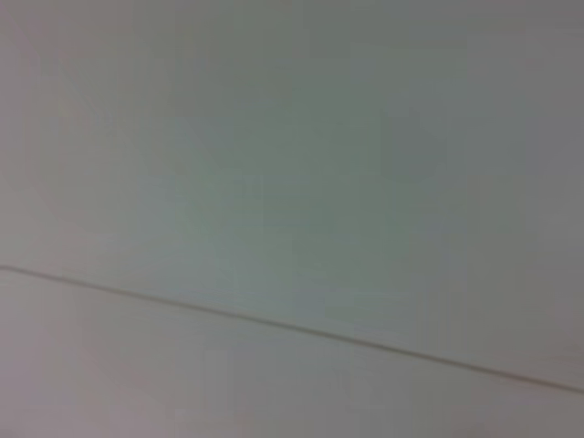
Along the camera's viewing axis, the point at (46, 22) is 51.6 centimeters out.
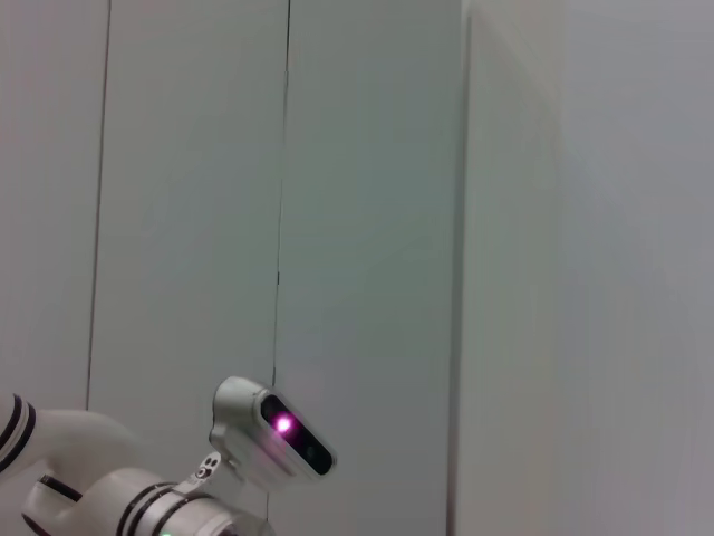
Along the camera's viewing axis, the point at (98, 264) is 141.0 centimeters out.
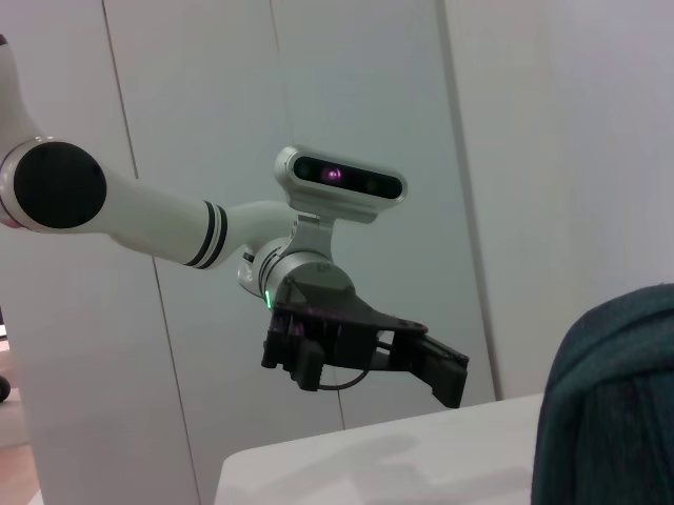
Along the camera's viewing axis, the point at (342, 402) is 150.0 centimeters out.
